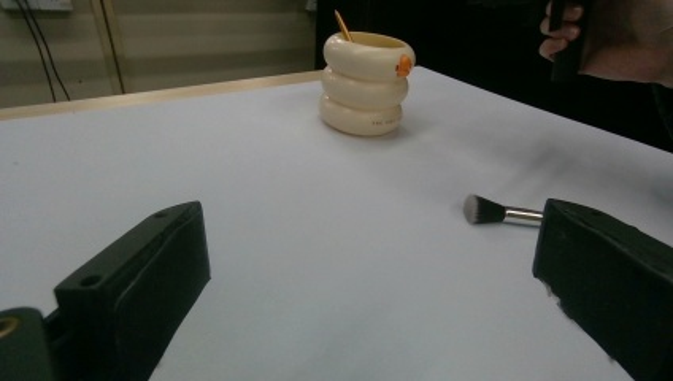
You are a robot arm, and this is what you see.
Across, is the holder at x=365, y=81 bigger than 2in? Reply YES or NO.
YES
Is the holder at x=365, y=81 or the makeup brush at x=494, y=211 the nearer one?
makeup brush
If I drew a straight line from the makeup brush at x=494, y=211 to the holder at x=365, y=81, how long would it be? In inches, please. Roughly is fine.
7
